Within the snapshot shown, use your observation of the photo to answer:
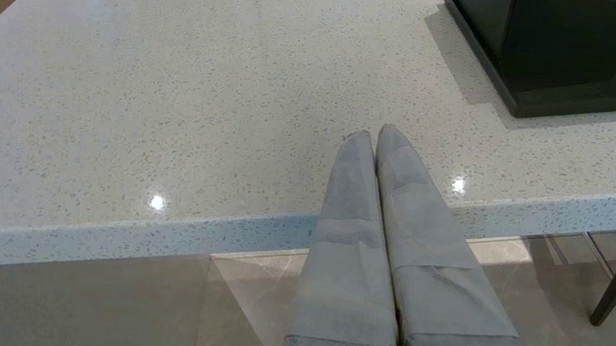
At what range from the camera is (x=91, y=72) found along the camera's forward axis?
1.514ft

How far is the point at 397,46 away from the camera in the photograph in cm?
46.2

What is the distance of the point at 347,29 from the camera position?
49.4 centimetres

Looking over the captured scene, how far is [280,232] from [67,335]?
0.468m

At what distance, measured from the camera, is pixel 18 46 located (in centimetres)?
50.8

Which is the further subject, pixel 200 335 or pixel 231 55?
pixel 200 335

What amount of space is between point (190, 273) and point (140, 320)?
0.321 metres

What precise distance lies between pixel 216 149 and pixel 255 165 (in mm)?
39

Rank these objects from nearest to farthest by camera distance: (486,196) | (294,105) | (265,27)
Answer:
(486,196) → (294,105) → (265,27)

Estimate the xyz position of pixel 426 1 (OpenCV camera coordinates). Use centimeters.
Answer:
(13.9, -20.0, 52.6)

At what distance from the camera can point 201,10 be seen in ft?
1.794

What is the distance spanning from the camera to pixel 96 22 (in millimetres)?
537

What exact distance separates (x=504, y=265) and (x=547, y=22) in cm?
100.9

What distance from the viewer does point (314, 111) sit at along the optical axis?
0.394 m

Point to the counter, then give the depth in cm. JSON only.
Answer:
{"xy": [195, 87], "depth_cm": 43.2}

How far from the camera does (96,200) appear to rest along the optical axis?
33.7 cm

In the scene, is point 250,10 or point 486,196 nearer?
point 486,196

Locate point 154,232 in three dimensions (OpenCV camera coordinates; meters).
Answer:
(-0.105, 0.041, 0.322)
